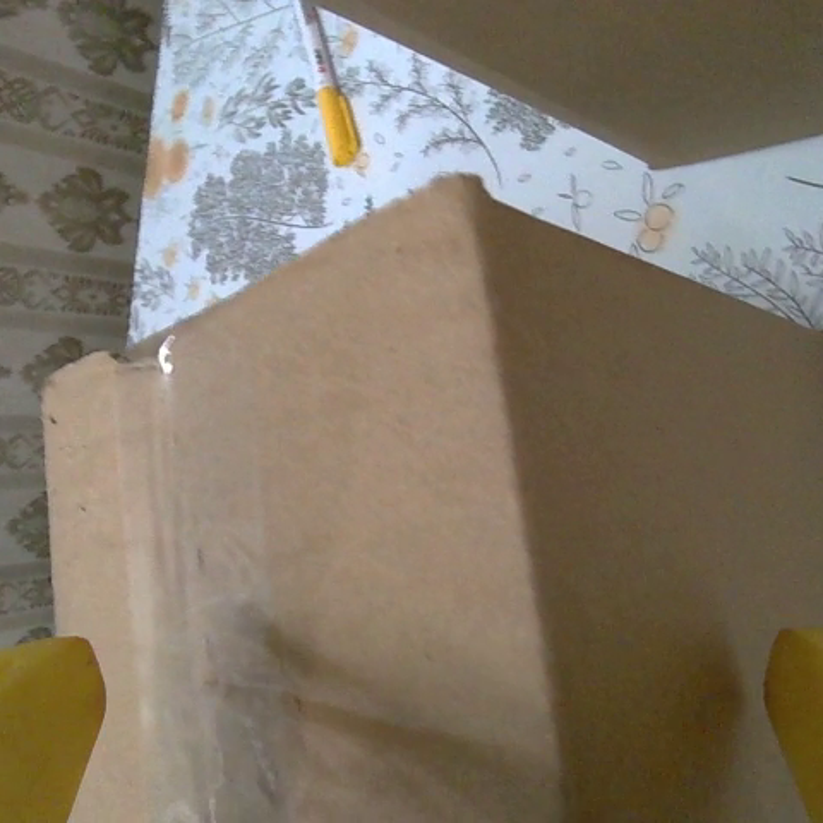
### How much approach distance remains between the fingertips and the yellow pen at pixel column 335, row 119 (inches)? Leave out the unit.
11.7

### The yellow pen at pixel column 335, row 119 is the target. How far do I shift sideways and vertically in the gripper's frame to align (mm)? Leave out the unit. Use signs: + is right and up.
-45, 63

